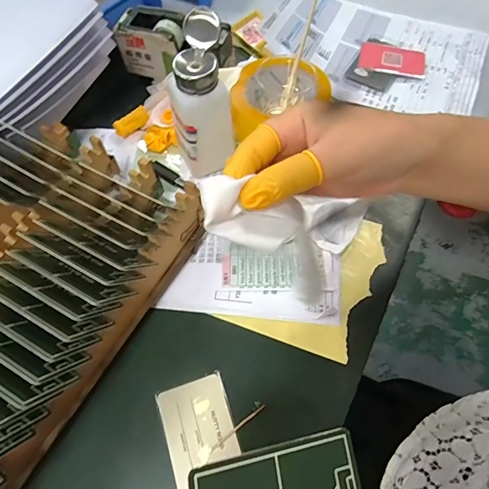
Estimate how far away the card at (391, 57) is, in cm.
50.8
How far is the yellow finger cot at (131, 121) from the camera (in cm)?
45.2
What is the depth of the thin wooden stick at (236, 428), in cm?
30.7
